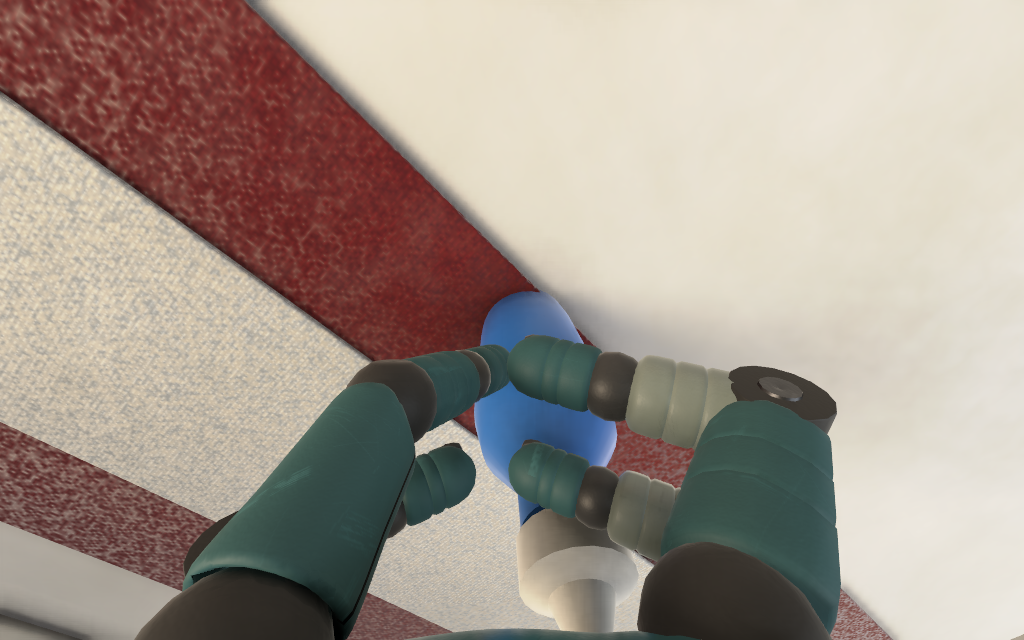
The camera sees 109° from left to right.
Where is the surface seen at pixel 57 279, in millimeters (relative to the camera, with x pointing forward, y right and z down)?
(224, -277, -25)

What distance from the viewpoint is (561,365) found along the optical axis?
84mm

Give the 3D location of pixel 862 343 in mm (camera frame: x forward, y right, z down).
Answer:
(295, 281, 19)

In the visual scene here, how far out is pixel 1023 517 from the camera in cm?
40.4

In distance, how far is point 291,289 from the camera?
0.786 ft

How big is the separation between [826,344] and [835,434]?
104mm

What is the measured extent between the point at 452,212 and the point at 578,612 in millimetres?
200

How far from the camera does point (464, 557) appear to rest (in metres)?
0.36

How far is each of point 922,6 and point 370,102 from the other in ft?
1.02

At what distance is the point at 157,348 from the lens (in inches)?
9.69

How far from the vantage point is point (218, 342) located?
247 millimetres

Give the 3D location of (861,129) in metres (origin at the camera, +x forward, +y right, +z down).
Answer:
(0.227, 0.216, -0.118)

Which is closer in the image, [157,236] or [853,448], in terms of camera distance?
[157,236]

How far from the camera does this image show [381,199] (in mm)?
220

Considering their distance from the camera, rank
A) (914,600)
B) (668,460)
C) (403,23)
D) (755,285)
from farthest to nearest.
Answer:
(914,600)
(668,460)
(755,285)
(403,23)

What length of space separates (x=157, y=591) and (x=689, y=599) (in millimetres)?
560

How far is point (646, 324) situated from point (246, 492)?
1.152 ft

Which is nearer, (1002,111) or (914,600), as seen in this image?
(1002,111)

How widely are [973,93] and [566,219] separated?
255 millimetres

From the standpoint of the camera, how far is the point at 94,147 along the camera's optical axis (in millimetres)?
200

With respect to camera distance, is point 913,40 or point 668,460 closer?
point 913,40

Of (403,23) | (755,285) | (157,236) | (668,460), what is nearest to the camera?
(403,23)

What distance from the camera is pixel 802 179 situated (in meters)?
0.24
